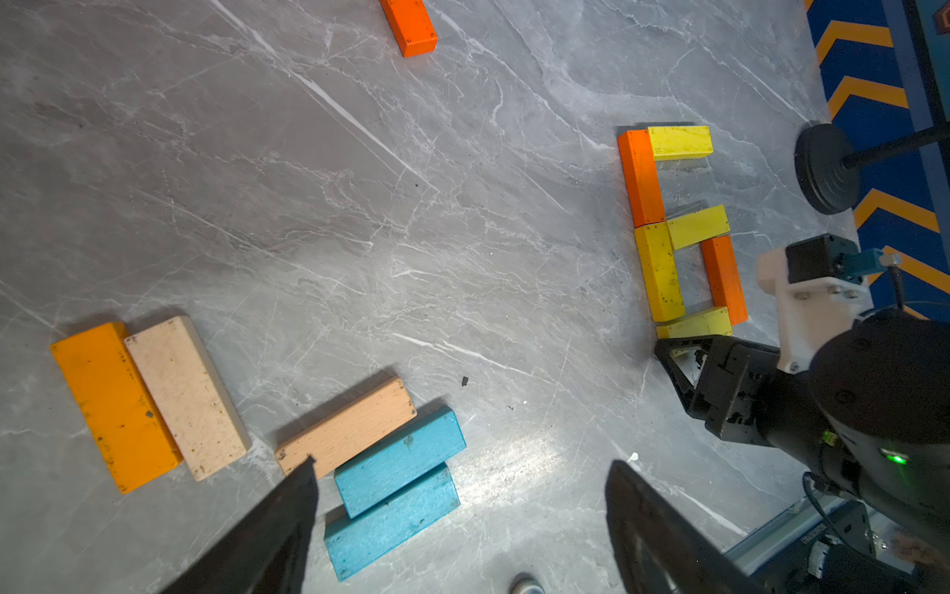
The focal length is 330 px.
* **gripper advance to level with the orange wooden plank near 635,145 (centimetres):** 29
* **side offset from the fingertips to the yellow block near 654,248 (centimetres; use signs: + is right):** +19
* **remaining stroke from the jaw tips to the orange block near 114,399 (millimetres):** 79
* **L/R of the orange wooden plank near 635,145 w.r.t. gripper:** right
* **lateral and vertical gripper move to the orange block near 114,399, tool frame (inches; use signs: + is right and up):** -8, -2
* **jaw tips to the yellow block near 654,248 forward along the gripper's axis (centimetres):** 25
